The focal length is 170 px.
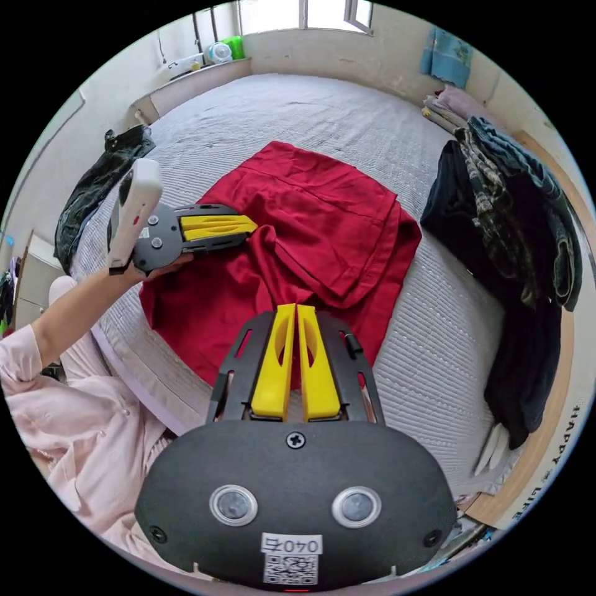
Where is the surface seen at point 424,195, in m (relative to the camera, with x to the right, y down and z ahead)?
(0.304, -0.263, 0.309)

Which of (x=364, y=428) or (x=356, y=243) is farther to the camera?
(x=356, y=243)

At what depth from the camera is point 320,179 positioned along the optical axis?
28.1cm

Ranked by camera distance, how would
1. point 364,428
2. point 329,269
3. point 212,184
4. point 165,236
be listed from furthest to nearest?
point 212,184, point 329,269, point 165,236, point 364,428

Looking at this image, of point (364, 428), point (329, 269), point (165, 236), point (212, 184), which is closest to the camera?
point (364, 428)

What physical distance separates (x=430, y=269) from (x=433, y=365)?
17.1cm

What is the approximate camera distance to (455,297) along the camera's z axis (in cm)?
25.2

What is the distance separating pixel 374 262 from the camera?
24.5 centimetres

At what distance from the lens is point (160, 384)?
0.214m

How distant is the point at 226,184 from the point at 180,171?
22.6 cm

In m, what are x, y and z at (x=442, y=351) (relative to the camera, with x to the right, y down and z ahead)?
(0.245, 0.082, 0.230)

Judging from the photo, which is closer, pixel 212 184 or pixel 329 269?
pixel 329 269

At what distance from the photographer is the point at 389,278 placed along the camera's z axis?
0.791 ft

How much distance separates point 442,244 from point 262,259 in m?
0.356

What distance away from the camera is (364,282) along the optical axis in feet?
0.783

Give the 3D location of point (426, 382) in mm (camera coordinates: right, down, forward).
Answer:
(204, 127, 219)

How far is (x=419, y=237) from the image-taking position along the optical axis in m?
0.244

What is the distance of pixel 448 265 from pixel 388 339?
21.2cm

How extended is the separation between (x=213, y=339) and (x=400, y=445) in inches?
8.89

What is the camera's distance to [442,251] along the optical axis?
0.889 ft

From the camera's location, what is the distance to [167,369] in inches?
8.62

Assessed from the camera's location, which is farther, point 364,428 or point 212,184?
point 212,184

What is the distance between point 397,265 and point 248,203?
26.0cm
